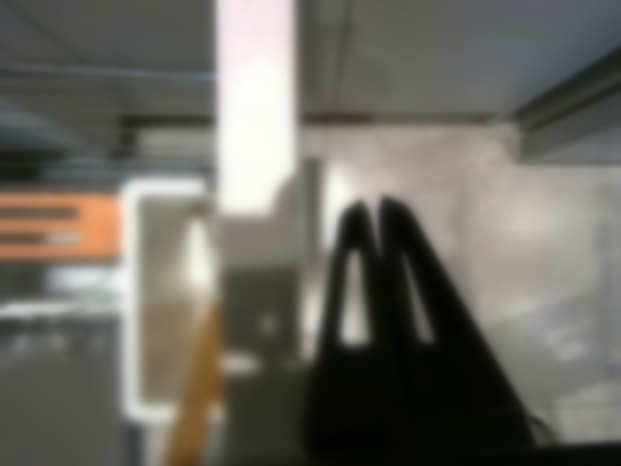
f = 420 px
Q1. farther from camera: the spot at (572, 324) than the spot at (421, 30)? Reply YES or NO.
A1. YES

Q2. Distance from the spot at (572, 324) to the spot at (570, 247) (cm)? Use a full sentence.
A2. Between the spot at (570, 247) and the spot at (572, 324), the distance is 17 cm.

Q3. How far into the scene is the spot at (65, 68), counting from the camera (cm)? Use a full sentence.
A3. The camera is separated from the spot at (65, 68) by 50 cm.

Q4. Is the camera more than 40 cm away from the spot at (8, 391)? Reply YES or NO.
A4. YES

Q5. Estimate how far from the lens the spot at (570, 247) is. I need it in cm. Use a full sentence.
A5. Along the camera's viewing axis, the spot at (570, 247) is 85 cm out.

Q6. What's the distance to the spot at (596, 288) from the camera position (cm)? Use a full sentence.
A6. In camera coordinates, the spot at (596, 288) has a depth of 85 cm.

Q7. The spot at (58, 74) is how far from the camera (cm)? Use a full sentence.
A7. The camera sees the spot at (58, 74) at a depth of 50 cm.

